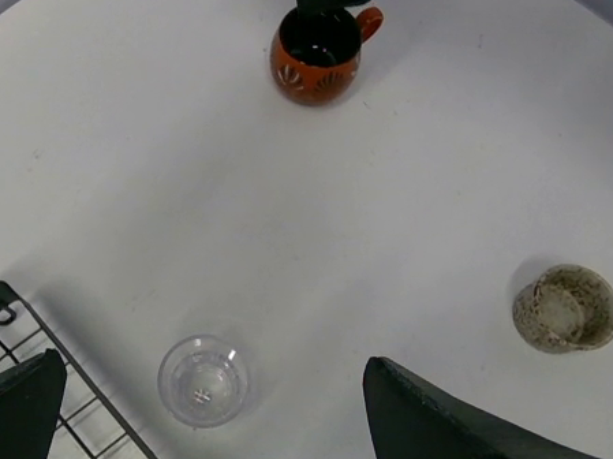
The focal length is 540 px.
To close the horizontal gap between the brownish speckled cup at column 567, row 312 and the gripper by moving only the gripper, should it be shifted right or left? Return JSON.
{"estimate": "right"}
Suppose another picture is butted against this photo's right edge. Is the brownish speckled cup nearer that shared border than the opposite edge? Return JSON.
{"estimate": "yes"}
